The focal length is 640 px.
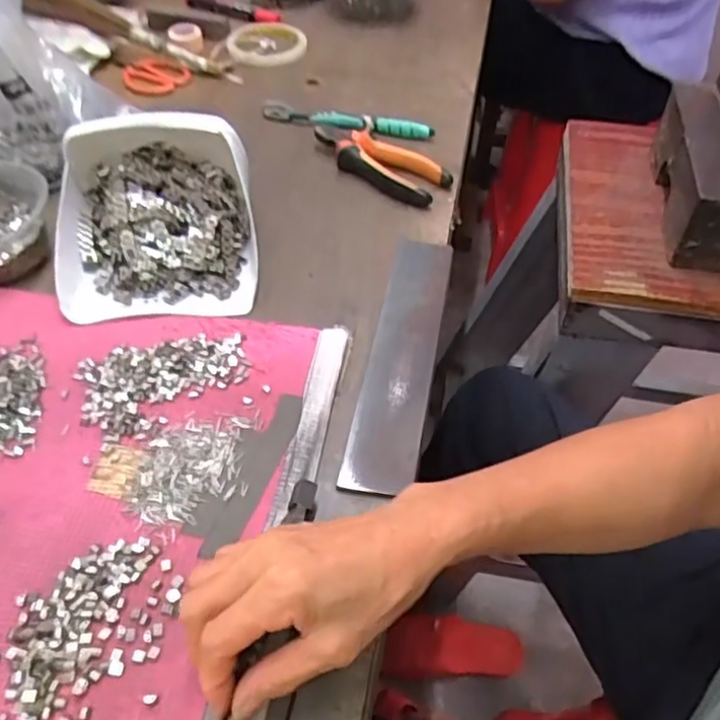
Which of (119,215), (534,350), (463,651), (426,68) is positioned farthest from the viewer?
(534,350)

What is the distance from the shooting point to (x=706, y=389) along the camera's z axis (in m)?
1.127

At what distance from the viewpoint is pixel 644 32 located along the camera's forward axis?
1.024 metres

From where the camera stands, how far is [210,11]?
2.756ft

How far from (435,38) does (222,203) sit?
415 millimetres

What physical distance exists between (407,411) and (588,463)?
13.8 centimetres

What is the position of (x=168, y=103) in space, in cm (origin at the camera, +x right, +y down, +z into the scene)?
(-21.8, -29.3, 75.3)

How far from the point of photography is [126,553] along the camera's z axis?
1.250ft

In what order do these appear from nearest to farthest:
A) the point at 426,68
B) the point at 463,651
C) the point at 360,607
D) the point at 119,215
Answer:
1. the point at 360,607
2. the point at 119,215
3. the point at 426,68
4. the point at 463,651

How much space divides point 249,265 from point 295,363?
11.2cm

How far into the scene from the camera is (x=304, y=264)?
1.826 feet

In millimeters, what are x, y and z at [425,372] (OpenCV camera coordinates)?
(49, 10, 475)

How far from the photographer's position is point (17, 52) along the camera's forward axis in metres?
0.609

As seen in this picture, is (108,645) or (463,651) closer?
(108,645)

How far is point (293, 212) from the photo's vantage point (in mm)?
607

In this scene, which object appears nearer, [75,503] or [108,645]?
[108,645]

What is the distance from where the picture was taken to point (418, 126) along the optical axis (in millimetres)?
674

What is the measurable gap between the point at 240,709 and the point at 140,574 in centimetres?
10.5

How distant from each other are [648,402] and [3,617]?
1.055m

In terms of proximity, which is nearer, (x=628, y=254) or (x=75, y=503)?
(x=75, y=503)

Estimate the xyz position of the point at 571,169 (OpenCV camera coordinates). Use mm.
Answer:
(241, -216, 719)

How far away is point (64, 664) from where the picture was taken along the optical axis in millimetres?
343

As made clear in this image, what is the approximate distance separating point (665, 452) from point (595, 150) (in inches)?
19.23
